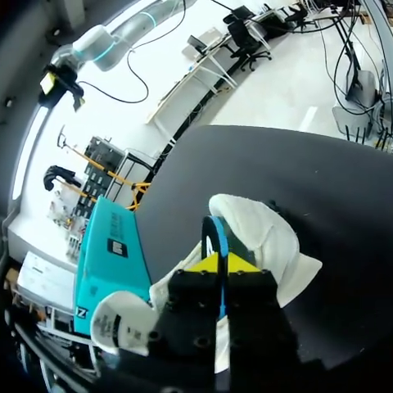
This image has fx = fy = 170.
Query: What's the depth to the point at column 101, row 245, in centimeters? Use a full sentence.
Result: In this image, the depth of the point at column 101, row 245 is roughly 35.2 cm.
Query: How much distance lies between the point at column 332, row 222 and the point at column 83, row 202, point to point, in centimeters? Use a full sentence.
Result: The point at column 83, row 202 lies at a distance from the point at column 332, row 222 of about 304.5 cm.
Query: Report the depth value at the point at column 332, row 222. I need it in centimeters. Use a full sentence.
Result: The point at column 332, row 222 lies at roughly 13.9 cm from the camera.
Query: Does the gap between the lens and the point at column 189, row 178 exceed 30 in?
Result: no
